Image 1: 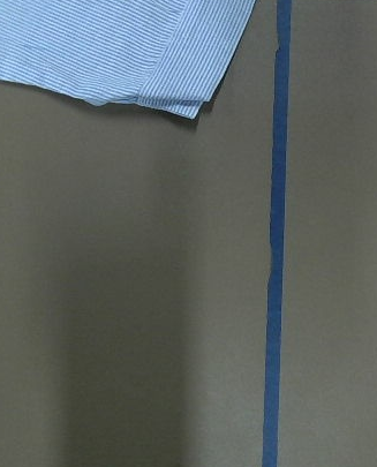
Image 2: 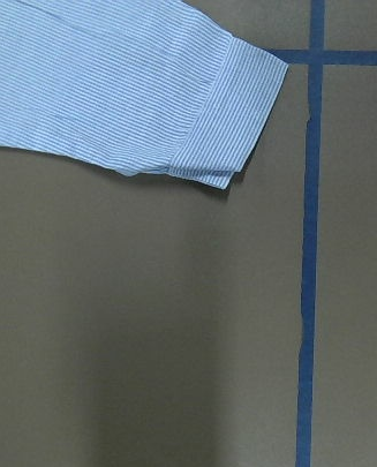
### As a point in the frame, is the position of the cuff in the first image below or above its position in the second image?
above

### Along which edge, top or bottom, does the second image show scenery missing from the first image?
top

